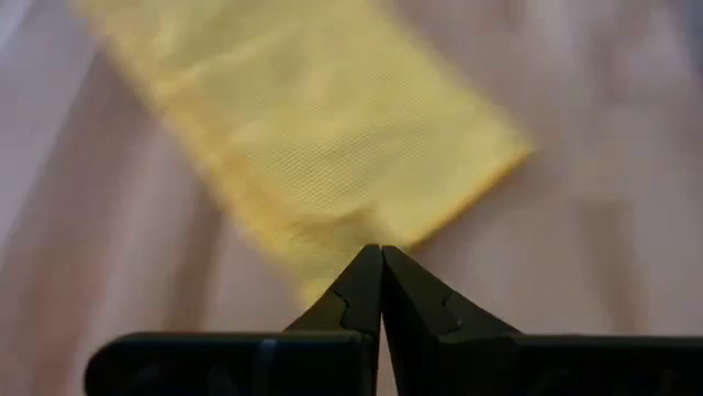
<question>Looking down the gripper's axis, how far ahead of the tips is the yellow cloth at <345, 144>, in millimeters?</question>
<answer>93 mm</answer>
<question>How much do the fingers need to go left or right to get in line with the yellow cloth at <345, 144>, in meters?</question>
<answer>0.015 m left</answer>
